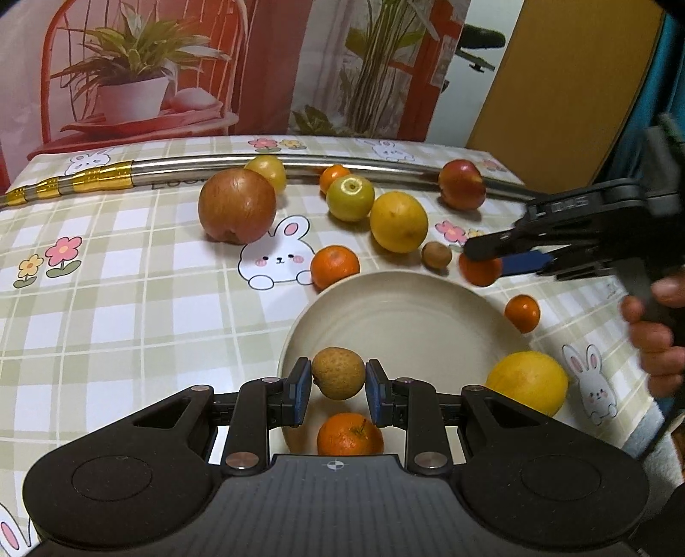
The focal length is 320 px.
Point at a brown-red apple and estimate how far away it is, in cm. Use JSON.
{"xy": [236, 205], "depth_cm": 22.9}
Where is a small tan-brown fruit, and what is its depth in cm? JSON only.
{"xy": [338, 372], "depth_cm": 14.4}
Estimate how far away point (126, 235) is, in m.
0.242
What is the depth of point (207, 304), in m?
0.218
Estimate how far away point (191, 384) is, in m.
0.176
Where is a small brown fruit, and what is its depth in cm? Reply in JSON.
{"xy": [436, 254], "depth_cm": 28.3}
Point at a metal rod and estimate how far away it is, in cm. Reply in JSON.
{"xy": [205, 165], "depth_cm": 30.4}
